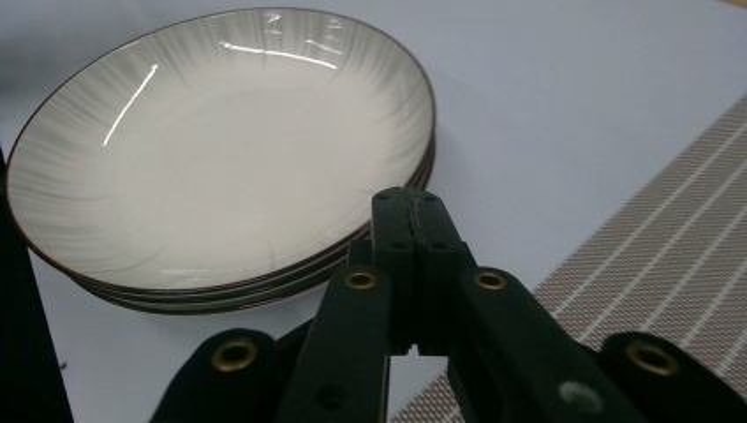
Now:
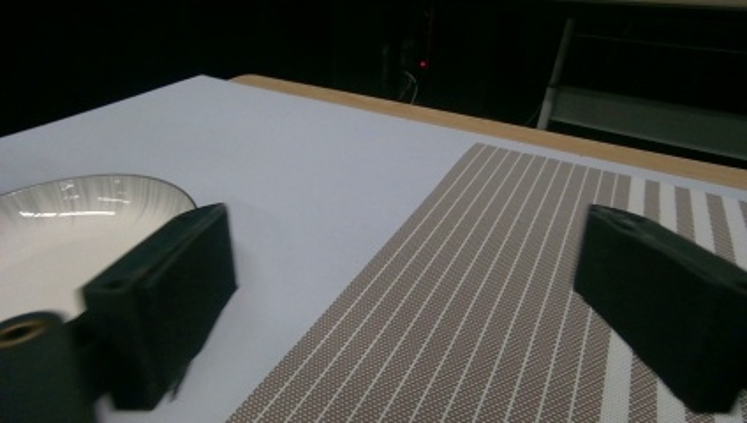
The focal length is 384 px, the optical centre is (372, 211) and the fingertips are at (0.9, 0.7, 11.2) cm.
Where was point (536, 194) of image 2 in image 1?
out of view
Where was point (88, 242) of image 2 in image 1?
[286, 93]
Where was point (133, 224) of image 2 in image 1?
[338, 82]
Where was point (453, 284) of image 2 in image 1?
out of view
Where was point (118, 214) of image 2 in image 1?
[329, 66]
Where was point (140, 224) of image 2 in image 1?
[343, 83]
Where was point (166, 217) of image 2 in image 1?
[372, 81]
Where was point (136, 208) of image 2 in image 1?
[344, 62]
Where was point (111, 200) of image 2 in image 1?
[320, 46]
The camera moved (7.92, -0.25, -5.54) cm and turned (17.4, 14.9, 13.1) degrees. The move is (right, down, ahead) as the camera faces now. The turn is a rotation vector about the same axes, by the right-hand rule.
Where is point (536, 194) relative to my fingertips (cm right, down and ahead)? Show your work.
Same point in image 1: out of view, so can't triangulate
Depth by eye ≈ 33.2 cm
Right of the camera = (x − centre x) × depth ÷ focal length = (536 − 372) × 33.2 ÷ 384 = 14.2 cm
Down from the camera = (y − centre y) × depth ÷ focal length = (194 − 211) × 33.2 ÷ 384 = -1.5 cm
Offset = (right, down, depth) − fingertips = (14.2, -1.5, 33.2) − (0.9, 0.7, 11.2) = (13.3, -2.2, 22.0) cm
Between the fingers? no
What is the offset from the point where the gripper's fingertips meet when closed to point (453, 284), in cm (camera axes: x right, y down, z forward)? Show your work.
Same point in image 1: out of view, so can't triangulate
Depth by eye ≈ 24.9 cm
Right of the camera = (x − centre x) × depth ÷ focal length = (453 − 372) × 24.9 ÷ 384 = 5.3 cm
Down from the camera = (y − centre y) × depth ÷ focal length = (284 − 211) × 24.9 ÷ 384 = 4.7 cm
Offset = (right, down, depth) − fingertips = (5.3, 4.7, 24.9) − (0.9, 0.7, 11.2) = (4.4, 4.0, 13.7) cm
Between the fingers? no
